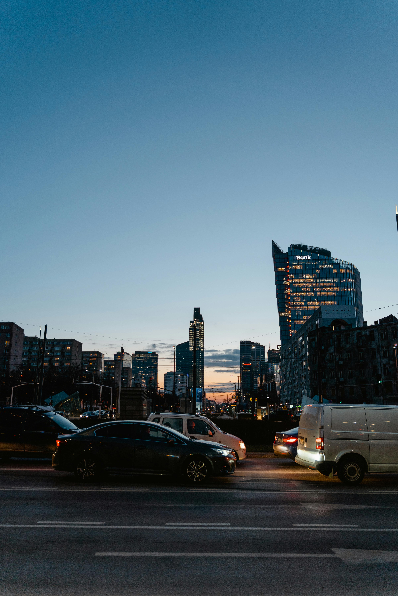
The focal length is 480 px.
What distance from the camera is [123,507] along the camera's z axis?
30.2ft

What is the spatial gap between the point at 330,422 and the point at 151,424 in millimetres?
4870

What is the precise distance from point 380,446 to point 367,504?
330 cm

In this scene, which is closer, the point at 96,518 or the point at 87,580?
the point at 87,580

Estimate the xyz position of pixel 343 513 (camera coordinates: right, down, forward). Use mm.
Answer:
(2730, 4081, 9055)

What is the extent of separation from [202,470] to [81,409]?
45.4 m

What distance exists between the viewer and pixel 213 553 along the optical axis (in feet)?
20.6

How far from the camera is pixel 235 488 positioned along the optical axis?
11984mm

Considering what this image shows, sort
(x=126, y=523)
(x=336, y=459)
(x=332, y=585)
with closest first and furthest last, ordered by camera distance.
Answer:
(x=332, y=585) → (x=126, y=523) → (x=336, y=459)

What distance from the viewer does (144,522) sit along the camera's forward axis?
7.95 m

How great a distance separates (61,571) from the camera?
217 inches

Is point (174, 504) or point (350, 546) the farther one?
point (174, 504)

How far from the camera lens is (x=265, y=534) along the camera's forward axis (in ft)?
24.1

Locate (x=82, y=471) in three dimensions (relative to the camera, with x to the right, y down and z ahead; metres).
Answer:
(-3.09, 4.61, 12.70)

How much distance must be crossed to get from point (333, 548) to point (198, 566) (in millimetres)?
2085

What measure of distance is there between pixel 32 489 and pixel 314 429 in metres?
7.43

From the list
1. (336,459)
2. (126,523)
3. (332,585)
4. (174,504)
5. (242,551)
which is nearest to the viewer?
(332,585)

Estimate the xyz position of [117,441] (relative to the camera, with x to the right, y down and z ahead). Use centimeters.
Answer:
(-218, 385, 1280)

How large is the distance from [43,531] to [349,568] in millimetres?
4472

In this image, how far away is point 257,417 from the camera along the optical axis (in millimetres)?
73562

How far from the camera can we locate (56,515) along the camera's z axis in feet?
27.7

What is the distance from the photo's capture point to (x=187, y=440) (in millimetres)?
12828
